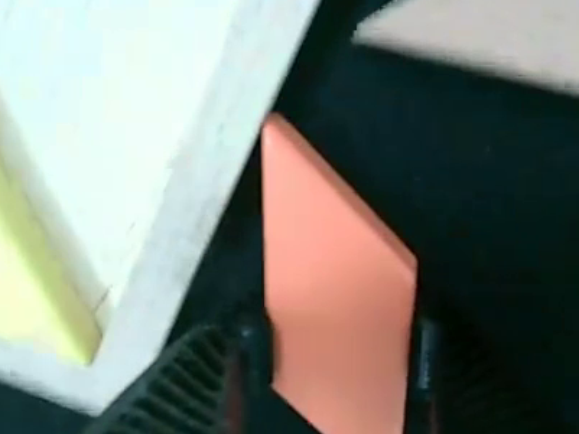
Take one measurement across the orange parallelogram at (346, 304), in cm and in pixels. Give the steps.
True size ≈ 2.6 cm
Endpoints: (265, 307), (414, 303)
Size in the image = √((414 − 265)² + (307 − 303)²) = 149 px
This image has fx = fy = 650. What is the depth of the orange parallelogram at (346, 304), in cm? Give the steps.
Distance from the camera = focal length × true size ÷ size in the image = 650 × 2.6 ÷ 149 = 11.3 cm
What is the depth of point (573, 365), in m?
0.126
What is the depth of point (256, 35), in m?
0.099
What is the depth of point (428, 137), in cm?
10.8
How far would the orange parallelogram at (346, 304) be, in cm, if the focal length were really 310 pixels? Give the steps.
Distance from the camera = focal length × true size ÷ size in the image = 310 × 2.6 ÷ 149 = 5.4 cm
